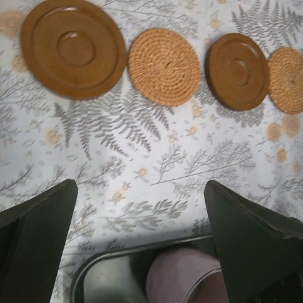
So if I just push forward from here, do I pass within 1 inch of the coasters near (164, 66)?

No

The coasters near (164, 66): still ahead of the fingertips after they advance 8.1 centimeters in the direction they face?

Yes

